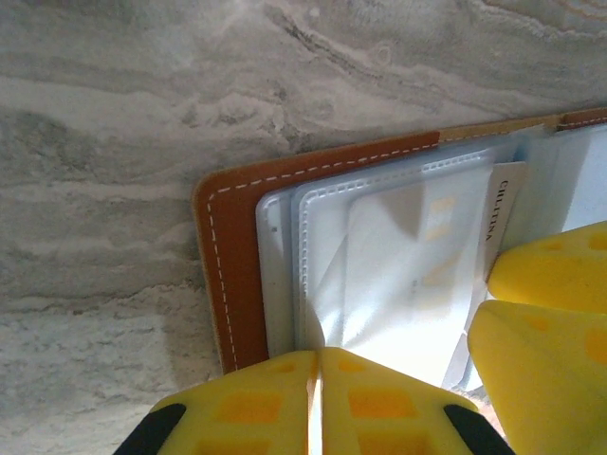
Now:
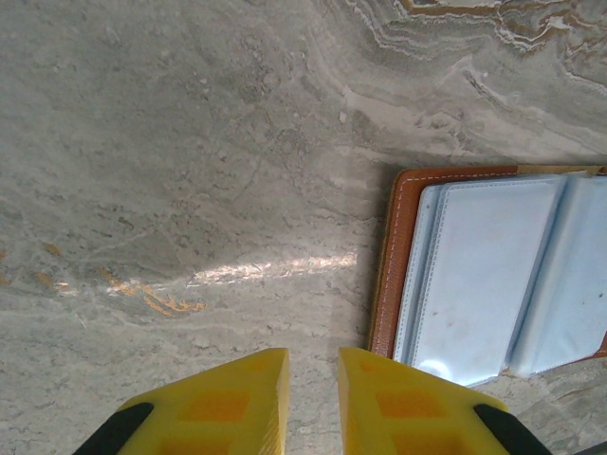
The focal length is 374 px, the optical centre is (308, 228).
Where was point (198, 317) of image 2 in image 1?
out of view
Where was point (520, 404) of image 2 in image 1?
hidden
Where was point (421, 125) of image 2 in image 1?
[197, 123]
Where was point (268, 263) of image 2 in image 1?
out of view
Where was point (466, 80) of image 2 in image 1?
[274, 25]
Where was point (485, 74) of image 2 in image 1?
[313, 11]
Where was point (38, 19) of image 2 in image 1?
out of view
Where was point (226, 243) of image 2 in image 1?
out of view
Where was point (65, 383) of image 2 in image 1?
out of view
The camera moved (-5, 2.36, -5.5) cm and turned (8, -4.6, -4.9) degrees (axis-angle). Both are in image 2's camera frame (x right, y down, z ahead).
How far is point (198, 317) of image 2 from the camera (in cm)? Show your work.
Same point in image 1: out of view, so can't triangulate
Depth ≈ 12.0 cm
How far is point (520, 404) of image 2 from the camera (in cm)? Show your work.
Same point in image 1: hidden, so can't triangulate
Depth ≈ 21.0 cm
